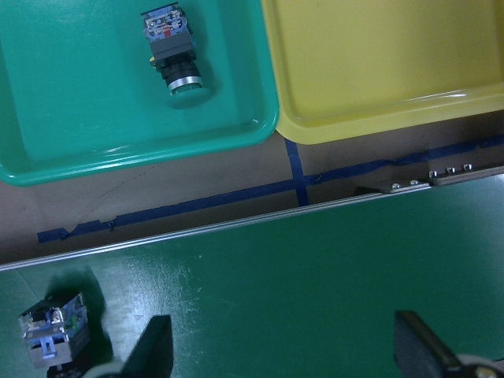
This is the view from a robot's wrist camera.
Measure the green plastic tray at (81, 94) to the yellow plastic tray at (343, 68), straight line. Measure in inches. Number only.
9.3

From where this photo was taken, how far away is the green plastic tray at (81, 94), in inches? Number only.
12.8

